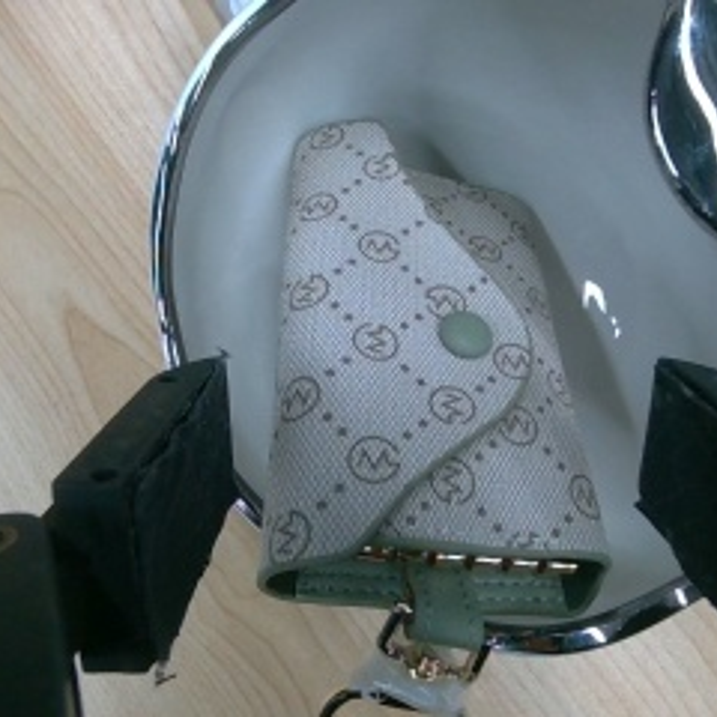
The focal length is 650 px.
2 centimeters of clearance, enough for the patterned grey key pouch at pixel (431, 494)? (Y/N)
N
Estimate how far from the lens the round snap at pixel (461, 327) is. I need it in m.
0.124 meters
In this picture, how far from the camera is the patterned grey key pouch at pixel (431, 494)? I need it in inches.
4.3 inches
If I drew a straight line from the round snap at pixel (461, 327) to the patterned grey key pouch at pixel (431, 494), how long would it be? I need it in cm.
3.3 centimeters
